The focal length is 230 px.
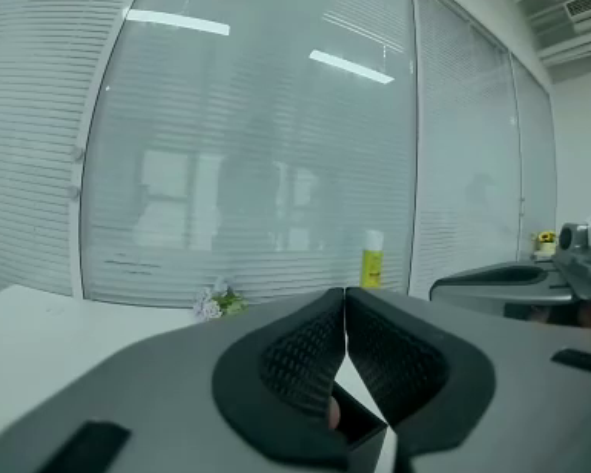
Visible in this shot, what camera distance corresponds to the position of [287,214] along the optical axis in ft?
2.240

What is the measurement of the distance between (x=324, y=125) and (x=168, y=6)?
620 mm

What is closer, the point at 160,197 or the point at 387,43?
the point at 160,197

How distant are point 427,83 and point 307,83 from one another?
1.886ft

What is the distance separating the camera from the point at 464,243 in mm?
953

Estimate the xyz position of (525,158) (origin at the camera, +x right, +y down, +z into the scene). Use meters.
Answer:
(1.633, -0.468, 1.098)

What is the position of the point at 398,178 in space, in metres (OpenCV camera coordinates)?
(0.376, -0.203, 0.774)

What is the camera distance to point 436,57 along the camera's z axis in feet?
2.413

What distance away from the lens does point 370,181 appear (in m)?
0.741

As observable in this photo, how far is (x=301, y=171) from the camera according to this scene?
2.189ft

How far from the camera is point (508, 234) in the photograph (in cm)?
110.8

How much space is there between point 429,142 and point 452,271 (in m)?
0.615

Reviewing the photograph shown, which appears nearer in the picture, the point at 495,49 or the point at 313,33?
the point at 313,33

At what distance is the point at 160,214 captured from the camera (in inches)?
23.02

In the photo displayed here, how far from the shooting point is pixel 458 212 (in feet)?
2.974

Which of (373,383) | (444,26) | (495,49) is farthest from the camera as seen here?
(495,49)

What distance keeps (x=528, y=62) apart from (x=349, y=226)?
2.380 meters

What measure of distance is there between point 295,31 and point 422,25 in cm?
69.5

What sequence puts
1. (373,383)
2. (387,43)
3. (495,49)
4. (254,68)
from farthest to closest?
1. (495,49)
2. (387,43)
3. (254,68)
4. (373,383)

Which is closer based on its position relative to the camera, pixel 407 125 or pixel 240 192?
pixel 240 192

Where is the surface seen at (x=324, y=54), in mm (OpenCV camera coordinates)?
(78, -593, 607)

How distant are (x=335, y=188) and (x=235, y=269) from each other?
0.383 metres

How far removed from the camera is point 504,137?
0.975 m
